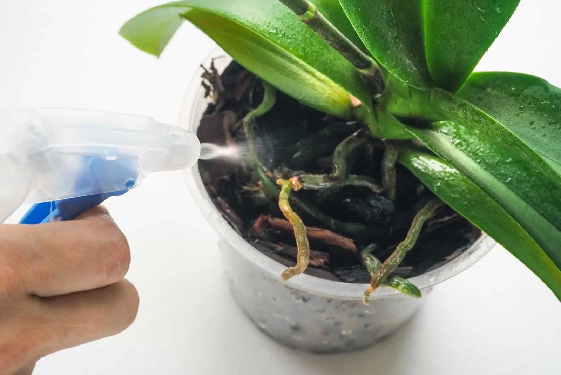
In camera coordinates, the clear plastic pot at <305, 295> has a depth of 30.1 centimetres.
Of the pair the blue trigger and the pot rim, the one farther out is the pot rim.
The span of the pot rim from edge to edge is 10.9 centimetres.
